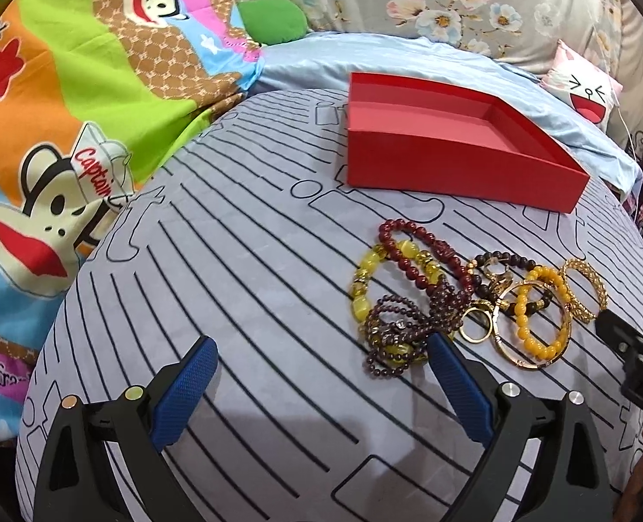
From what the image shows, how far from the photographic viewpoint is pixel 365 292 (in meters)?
0.145

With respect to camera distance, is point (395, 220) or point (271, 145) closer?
point (395, 220)

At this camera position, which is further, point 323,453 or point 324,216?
point 324,216

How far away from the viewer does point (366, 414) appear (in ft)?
0.343

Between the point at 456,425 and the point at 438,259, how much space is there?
3.97 inches

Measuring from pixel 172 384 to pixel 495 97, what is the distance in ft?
1.587

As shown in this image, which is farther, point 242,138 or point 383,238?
point 242,138

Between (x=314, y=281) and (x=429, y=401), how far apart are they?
0.294 feet

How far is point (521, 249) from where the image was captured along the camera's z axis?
161 mm

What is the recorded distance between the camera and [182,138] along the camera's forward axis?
1.013ft

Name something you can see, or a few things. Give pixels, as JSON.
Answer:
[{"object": "big gold ring bangle", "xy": [534, 324]}, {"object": "purple bead bracelet", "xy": [390, 328]}, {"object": "dark red bead bracelet", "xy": [405, 263]}, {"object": "cartoon blanket", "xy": [58, 127]}]

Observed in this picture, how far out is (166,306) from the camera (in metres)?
0.141

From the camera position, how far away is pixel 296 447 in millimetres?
96

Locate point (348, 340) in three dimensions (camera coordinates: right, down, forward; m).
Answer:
(0.013, 0.040, 0.129)

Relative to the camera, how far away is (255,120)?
1.022 ft

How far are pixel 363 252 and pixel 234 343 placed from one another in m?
0.092

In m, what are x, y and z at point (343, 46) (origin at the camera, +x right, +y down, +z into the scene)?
(0.071, -0.674, 0.644)

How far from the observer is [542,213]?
0.184 m
